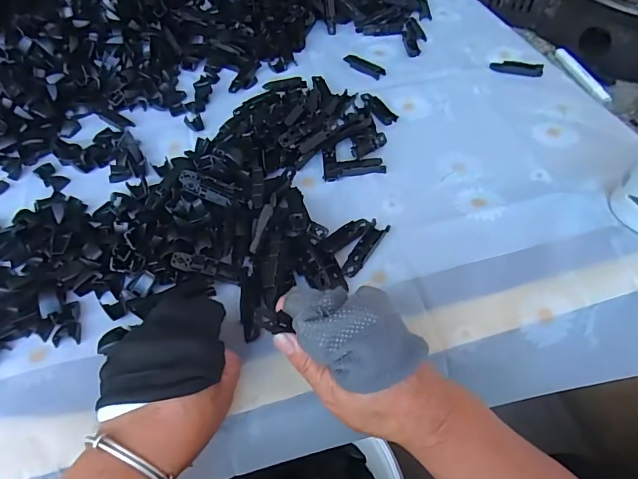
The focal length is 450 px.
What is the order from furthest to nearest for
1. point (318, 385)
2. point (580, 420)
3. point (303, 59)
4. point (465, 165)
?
point (580, 420), point (303, 59), point (465, 165), point (318, 385)

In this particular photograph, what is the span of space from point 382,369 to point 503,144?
0.342 m

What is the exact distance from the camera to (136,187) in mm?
472

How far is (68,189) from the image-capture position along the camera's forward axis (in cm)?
47.9

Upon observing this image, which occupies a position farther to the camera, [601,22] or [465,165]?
[601,22]

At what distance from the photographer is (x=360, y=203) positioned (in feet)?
1.488

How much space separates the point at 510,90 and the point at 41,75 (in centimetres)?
58.7

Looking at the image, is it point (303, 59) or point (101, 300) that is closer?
point (101, 300)

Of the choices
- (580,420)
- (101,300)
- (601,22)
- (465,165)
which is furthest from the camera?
(580,420)

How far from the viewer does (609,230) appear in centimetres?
41.1

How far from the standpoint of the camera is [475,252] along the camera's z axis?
0.407 meters

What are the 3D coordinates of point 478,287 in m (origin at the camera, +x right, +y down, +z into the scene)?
(0.139, 0.041, 0.394)

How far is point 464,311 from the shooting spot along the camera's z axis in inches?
14.96

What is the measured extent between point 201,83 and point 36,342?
14.56 inches

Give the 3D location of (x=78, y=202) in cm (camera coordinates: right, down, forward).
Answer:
(-24.9, -3.8, 46.2)

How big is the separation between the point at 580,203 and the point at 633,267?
3.15 inches

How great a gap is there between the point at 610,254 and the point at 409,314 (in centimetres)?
19.0

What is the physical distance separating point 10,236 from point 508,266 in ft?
1.517

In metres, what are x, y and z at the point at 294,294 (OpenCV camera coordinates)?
(-0.017, 0.036, 0.300)

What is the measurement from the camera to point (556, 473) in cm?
28.9

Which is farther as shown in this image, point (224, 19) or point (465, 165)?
point (224, 19)

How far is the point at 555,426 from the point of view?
2.677 feet

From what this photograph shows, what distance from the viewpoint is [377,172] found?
48.3cm
